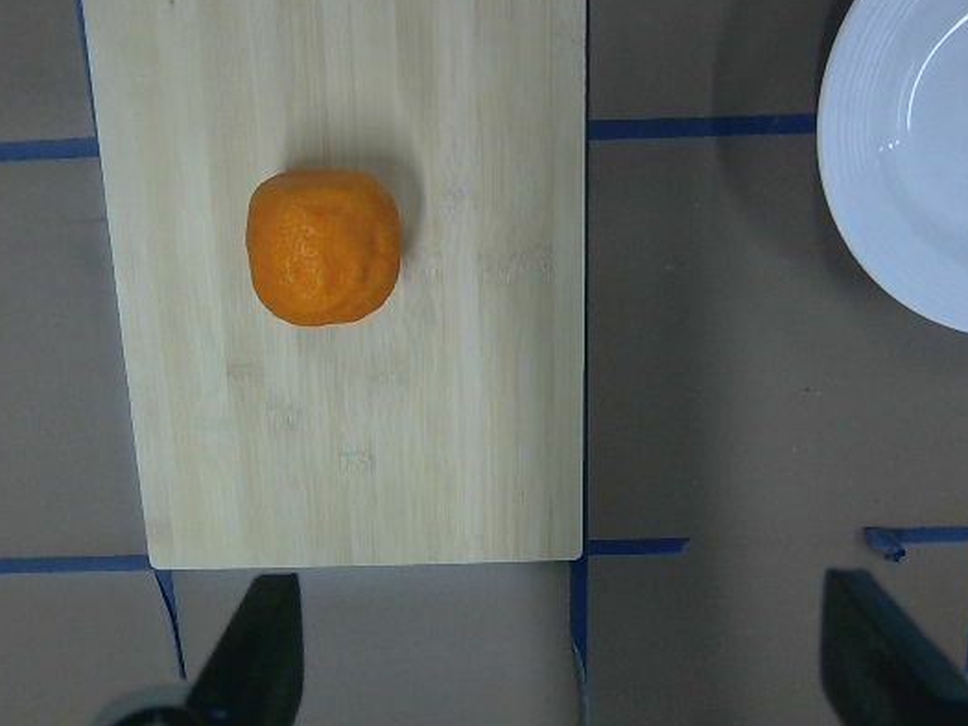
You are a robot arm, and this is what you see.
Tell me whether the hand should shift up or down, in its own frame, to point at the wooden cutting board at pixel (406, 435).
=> down
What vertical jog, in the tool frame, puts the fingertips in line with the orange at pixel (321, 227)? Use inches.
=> up by 2.3 in
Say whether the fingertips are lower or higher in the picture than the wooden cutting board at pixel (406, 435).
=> lower
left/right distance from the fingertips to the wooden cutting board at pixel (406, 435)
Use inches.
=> left by 2.3 in
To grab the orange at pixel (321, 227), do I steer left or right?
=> left
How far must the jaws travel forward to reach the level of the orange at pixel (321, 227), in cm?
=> 21.7 cm
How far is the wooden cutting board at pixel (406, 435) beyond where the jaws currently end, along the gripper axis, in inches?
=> 11.8 in
